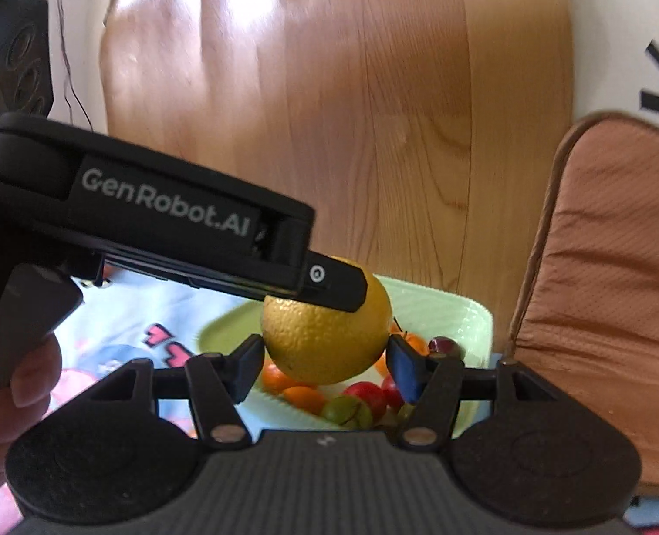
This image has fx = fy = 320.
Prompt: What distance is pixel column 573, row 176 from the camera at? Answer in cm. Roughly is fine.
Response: 20 centimetres

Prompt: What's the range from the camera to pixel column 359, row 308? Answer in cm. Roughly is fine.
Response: 12 centimetres

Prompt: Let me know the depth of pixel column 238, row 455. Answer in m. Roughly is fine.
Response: 0.05 metres

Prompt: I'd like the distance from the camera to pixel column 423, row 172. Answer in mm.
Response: 274 millimetres

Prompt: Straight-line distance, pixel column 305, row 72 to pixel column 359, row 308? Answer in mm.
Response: 255 millimetres

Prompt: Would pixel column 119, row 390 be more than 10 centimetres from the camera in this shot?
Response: no

